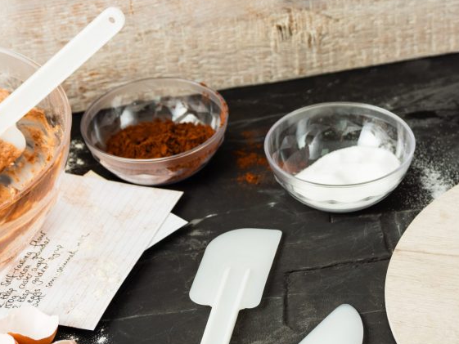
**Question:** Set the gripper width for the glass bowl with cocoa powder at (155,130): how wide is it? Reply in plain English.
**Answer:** Somewhere near 13.2 cm.

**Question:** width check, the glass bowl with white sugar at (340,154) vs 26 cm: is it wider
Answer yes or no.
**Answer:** no

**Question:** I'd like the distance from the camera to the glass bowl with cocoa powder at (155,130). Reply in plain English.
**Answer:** Around 97.4 cm.

